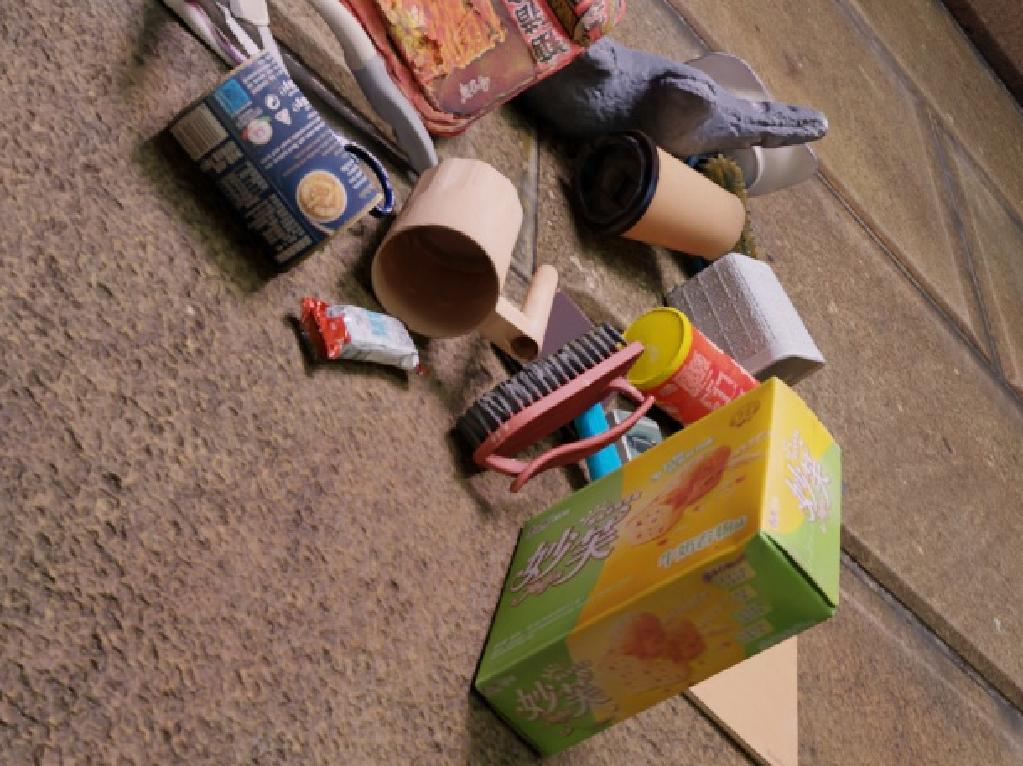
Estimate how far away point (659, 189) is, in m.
1.258
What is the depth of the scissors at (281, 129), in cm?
98.7
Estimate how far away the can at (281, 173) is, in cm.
89.8
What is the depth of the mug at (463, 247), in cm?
101.7
